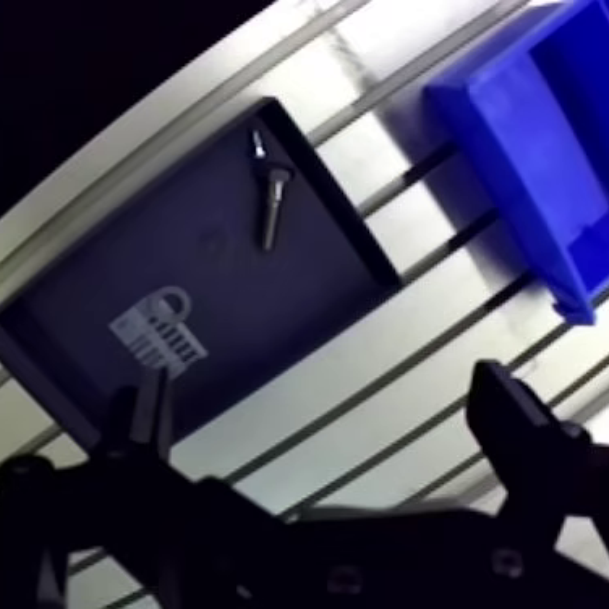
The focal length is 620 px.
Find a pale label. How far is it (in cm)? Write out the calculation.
Position in the image: (159, 336)
Edge pixels: (140, 299), (188, 368)
Apparent span = sqrt((188 - 140)^2 + (368 - 299)^2) = 84 px
Real span ≈ 5.1 cm
Distance = focal length * real span / apparent span = 620 * 5.1 / 84 = 37.6 cm
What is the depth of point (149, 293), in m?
0.35
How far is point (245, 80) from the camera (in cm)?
32.5
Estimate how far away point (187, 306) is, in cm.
35.6
